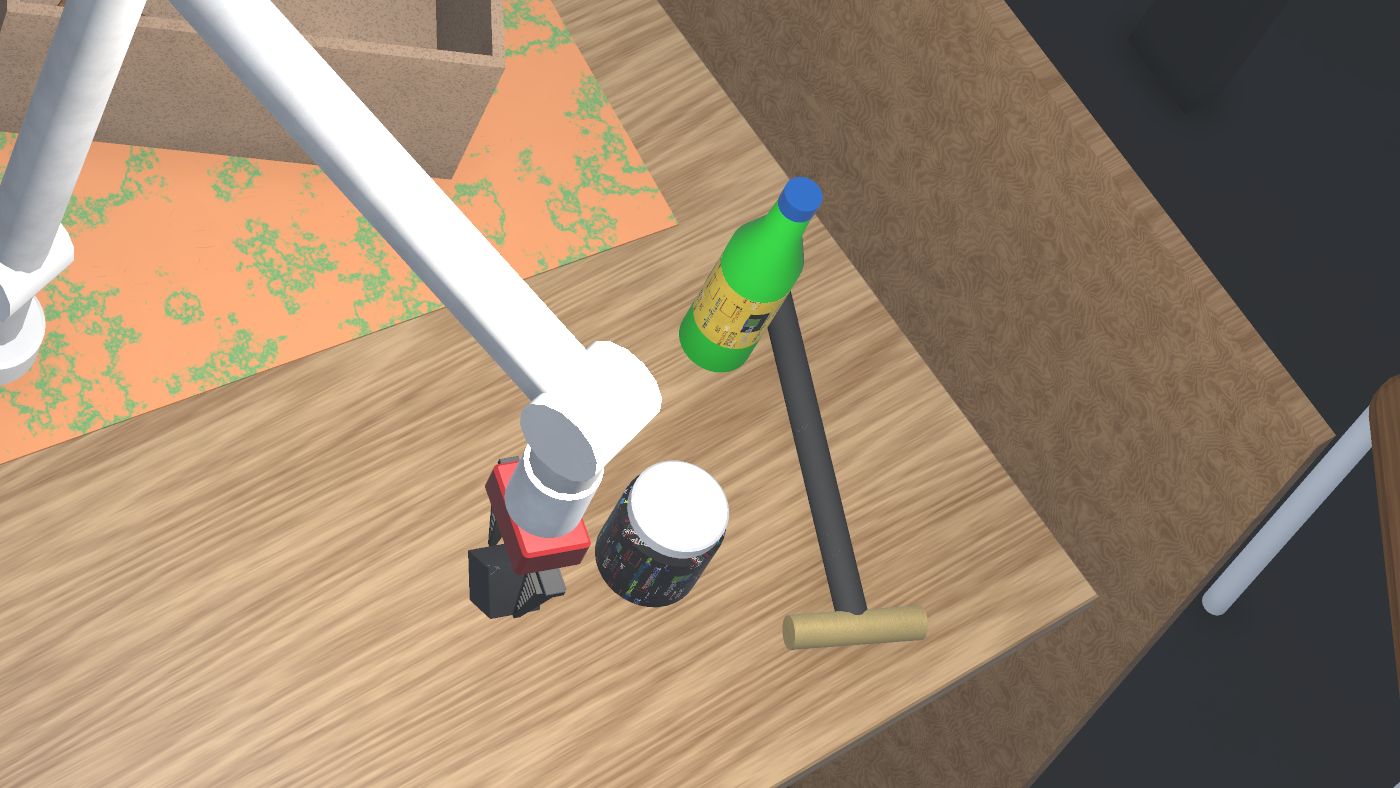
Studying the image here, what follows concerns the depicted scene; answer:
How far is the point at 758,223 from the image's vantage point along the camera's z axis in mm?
3659

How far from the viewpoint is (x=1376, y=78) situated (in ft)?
17.423

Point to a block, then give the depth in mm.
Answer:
[493,581], 3324 mm

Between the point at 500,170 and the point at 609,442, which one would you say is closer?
the point at 609,442

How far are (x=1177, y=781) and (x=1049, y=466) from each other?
0.823 metres

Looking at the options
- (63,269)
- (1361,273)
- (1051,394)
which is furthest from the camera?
(1361,273)

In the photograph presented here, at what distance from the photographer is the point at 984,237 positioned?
13.170ft

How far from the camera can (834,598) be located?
12.164 feet

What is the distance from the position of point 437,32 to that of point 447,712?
59.3 cm

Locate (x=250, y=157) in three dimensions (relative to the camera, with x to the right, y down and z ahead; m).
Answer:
(-0.351, -0.185, 3.755)

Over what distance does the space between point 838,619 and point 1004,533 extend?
185 mm

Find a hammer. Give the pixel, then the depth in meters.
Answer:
[828, 516], 3.730 meters

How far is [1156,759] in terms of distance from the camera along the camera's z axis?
4.821 metres

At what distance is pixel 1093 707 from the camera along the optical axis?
419.8 centimetres

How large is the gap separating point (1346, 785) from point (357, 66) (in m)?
1.659

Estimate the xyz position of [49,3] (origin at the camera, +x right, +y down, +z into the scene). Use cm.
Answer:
(-50.9, -30.6, 376.6)

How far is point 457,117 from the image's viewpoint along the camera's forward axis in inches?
146.36

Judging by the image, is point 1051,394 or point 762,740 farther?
point 1051,394

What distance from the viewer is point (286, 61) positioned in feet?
10.164
